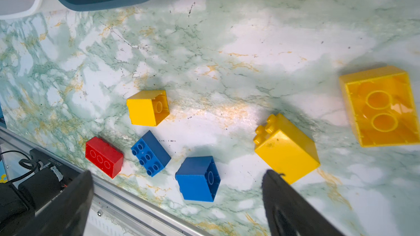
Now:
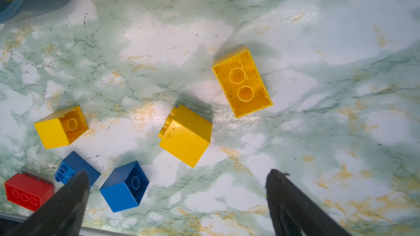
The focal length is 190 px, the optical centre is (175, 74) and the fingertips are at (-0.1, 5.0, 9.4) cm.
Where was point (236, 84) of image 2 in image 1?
[374, 109]
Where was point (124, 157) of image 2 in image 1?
[199, 149]
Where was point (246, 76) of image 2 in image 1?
[391, 103]
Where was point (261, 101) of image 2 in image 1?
[405, 135]
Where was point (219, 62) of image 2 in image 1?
[357, 80]
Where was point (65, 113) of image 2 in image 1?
[155, 96]
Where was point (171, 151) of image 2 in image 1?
[268, 161]
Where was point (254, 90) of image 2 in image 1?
[399, 121]
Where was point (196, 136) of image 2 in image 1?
[305, 154]
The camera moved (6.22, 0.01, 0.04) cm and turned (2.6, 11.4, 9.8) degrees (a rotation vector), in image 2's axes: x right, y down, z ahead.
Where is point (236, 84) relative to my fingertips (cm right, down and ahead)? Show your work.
In image 1: (374, 109)
Lens distortion: small
Corrected for the turn = (374, 109) rotated by (-2.6, -11.4, -9.8) degrees = (312, 85)
Shift in x = 312 - 236 = 76 px
Pixels from centre = 312 - 175 = 137 px
Depth = (focal length · move right - pixels from centre · move ahead) / shift = (190 · 6.22 - 137 · 0.04) / 76 = (1181.8 - 5.48) / 76 = 1176.32 / 76 = 15.5 cm
Right of the camera = (x - centre x) · depth / focal length = (236 - 175) · 15.5 / 190 = 5.0 cm
Down from the camera = (y - centre y) · depth / focal length = (84 - 74) · 15.5 / 190 = 0.8 cm
From the fingertips = (right, down, depth) - fingertips = (5.0, 0.8, 15.5) - (-0.1, 5.0, 9.4) = (5.1, -4.2, 6.1) cm
Would closing now pinch that exact spot? no
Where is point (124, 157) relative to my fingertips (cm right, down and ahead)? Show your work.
In image 1: (199, 149)
Lens distortion: small
Corrected for the turn = (199, 149) rotated by (-2.6, -11.4, -9.8) degrees = (175, 156)
Shift in x = 175 - 124 = 51 px
Pixels from centre = 175 - 175 = 0 px
Depth = (focal length · move right - pixels from centre · move ahead) / shift = (190 · 6.22 - 0 · 0.04) / 51 = (1181.8 - 0) / 51 = 1181.8 / 51 = 23.2 cm
Right of the camera ≈ -6.3 cm
Down from the camera ≈ 9.5 cm
From the fingertips = (right, down, depth) - fingertips = (-6.3, 9.5, 23.2) - (-0.1, 5.0, 9.4) = (-6.2, 4.5, 13.8) cm
Would closing now pinch that exact spot? no
